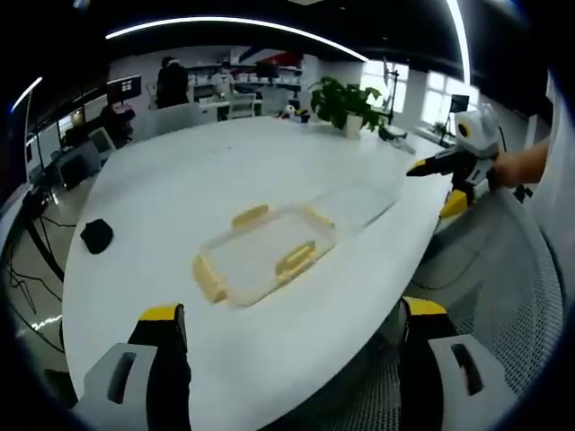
What's the length of the vector from the spot at 246,324 to the spot at 239,137 in mm? Roughly is fine. Tell me briefly.
703 mm or so.
What's the depth of the spot at 357,307 in this frame in mm? Roughly is fine. Answer in a sentence.
It's 192 mm away.
Please tell me the depth of the spot at 341,341 as seen from the camera. Give it in mm. Roughly is fine. Answer in a sentence.
That's 159 mm.
